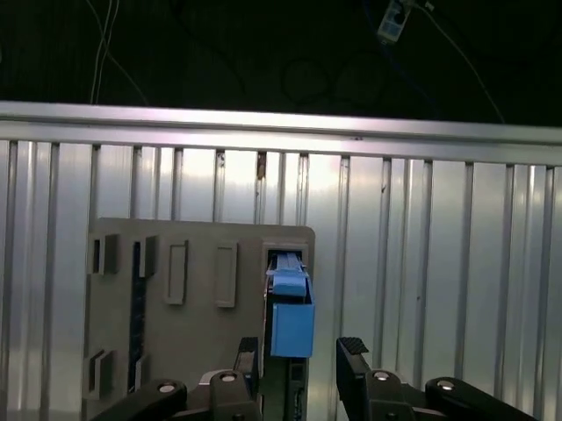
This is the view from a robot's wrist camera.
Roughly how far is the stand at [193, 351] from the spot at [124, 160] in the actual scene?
19.3 cm
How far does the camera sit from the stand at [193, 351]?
32.5 cm
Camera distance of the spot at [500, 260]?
33.4 cm
